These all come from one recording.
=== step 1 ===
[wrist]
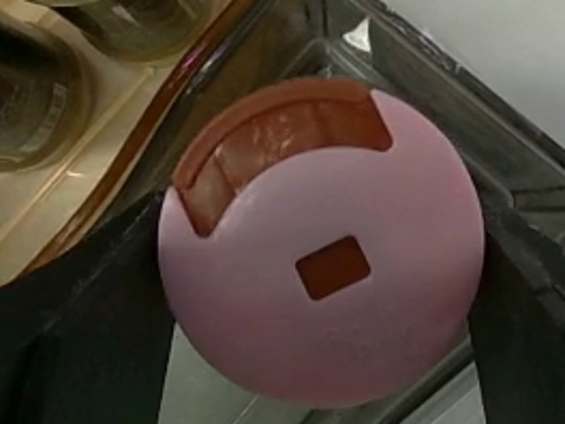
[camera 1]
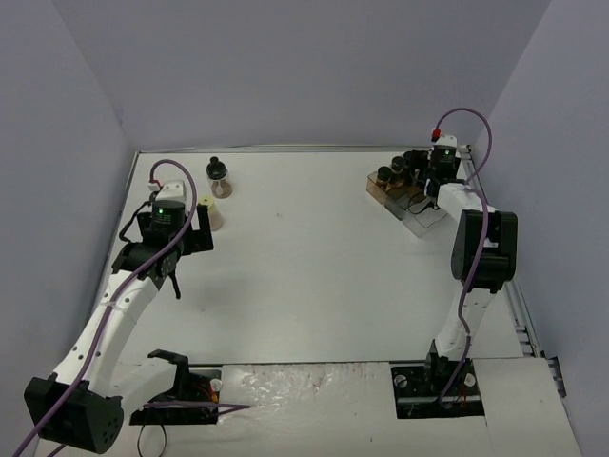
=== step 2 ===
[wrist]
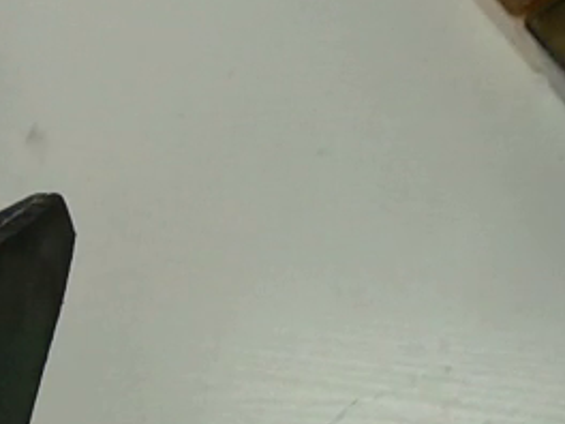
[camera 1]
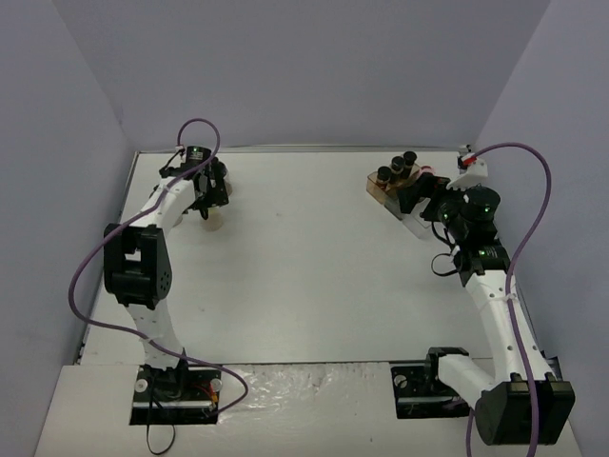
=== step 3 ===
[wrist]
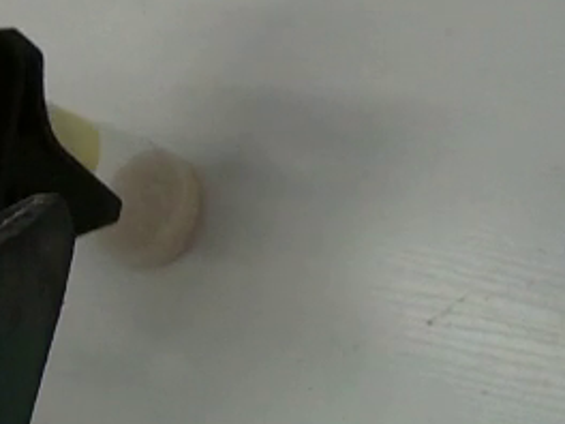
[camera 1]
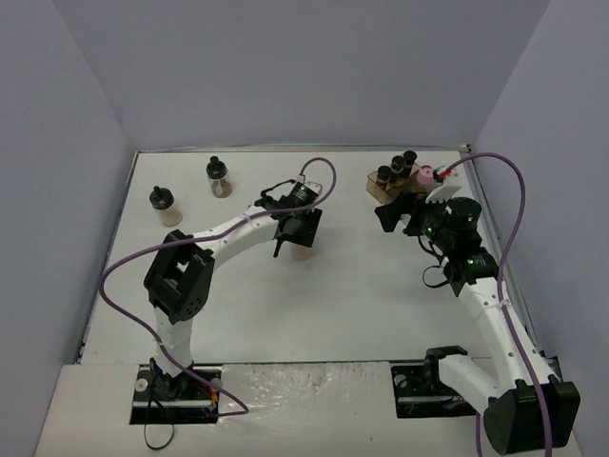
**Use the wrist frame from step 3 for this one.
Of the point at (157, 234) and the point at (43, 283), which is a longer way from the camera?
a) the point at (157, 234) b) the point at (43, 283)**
a)

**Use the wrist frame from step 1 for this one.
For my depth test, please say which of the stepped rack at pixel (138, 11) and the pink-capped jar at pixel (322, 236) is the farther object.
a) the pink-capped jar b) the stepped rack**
b)

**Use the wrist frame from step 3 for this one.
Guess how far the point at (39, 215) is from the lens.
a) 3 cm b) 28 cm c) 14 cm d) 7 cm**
c)

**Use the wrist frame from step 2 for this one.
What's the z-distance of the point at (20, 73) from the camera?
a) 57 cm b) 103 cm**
a)

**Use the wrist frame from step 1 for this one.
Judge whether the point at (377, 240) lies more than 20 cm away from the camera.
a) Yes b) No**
b)

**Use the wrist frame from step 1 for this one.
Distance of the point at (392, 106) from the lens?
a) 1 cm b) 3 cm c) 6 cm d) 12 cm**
d)

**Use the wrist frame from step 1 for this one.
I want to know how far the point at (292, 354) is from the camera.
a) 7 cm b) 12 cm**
b)

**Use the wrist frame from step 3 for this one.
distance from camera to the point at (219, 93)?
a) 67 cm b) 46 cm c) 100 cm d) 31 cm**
b)

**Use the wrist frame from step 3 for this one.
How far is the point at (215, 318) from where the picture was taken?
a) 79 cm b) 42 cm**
b)

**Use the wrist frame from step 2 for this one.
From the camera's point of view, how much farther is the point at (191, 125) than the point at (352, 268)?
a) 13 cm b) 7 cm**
b)

